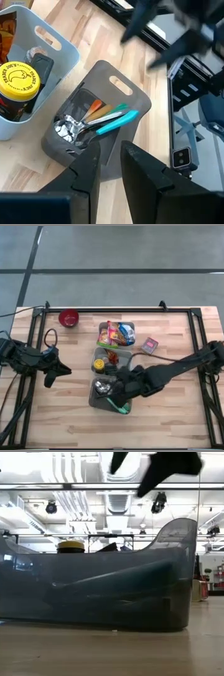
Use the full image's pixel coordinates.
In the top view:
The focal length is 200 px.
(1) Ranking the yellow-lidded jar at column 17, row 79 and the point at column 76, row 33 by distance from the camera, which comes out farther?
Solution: The point at column 76, row 33.
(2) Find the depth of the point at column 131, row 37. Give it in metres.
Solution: Around 0.286 m.
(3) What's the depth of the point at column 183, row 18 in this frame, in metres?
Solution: Around 0.264 m.
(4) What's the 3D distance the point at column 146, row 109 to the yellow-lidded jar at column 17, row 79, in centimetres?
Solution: Around 25.6 cm.
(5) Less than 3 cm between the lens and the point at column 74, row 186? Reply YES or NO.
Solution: NO.
